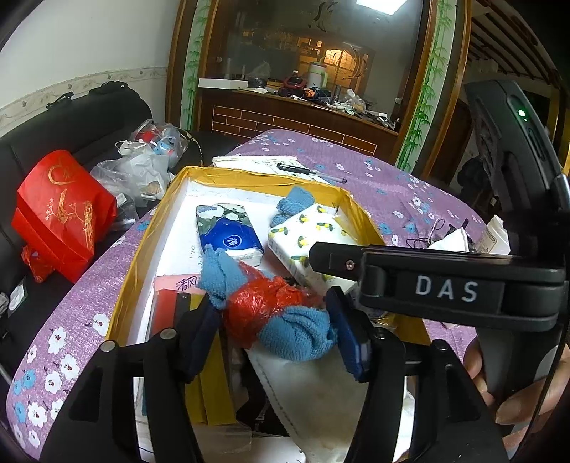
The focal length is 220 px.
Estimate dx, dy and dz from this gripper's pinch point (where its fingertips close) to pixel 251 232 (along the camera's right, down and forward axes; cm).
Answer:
(-2.1, -3.6, 8.0)

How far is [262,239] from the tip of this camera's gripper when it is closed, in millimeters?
109

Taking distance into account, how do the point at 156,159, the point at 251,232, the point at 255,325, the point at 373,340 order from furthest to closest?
the point at 156,159 → the point at 251,232 → the point at 255,325 → the point at 373,340

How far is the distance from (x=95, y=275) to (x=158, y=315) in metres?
0.11

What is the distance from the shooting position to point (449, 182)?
350.6 cm

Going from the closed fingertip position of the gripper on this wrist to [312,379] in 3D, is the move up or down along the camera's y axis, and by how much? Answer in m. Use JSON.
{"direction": "down", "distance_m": 0.042}

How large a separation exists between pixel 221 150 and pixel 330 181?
0.82 m

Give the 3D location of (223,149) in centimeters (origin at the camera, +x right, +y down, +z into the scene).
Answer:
(-25.9, -43.7, 106.9)

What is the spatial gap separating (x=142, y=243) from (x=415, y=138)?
4.973ft

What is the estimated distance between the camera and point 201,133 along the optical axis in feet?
3.74

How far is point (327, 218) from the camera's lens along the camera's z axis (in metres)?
0.17

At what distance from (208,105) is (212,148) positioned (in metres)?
0.35

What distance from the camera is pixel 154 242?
0.564ft

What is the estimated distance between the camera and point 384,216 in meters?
0.36

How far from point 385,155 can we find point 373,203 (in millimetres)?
929

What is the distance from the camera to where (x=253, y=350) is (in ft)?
0.33

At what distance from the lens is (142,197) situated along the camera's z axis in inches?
28.86

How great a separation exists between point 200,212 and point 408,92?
1336 mm

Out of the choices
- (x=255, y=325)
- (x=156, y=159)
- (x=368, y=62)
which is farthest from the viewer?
(x=368, y=62)

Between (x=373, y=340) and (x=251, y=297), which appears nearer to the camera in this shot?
(x=373, y=340)

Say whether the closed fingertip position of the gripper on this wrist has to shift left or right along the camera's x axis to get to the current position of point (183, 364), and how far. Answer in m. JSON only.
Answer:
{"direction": "left", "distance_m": 0.030}

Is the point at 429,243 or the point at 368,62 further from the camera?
the point at 368,62

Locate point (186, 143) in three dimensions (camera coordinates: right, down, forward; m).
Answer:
(-0.450, -0.464, 1.005)

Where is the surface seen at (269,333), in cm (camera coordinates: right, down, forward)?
(-0.2, 4.3, 8.7)

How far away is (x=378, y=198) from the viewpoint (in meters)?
0.41

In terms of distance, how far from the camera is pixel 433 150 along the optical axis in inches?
39.61

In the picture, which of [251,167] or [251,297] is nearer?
[251,297]
